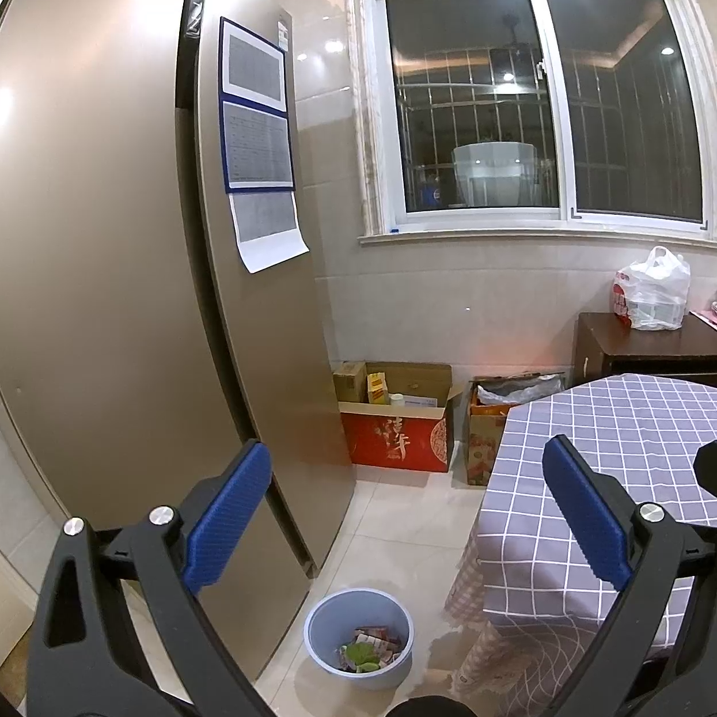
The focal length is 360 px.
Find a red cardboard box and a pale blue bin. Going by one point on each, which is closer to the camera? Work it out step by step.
Red cardboard box: pixel (412, 437), depth: about 136.3 cm
Pale blue bin: pixel (342, 611), depth: about 67.9 cm
Compare the depths: 67.9 < 136.3
Answer: pale blue bin
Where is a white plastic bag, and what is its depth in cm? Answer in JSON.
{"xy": [649, 292], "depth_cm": 96.6}
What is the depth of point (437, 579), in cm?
92.8
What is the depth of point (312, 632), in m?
0.58
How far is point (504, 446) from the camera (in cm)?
49.6
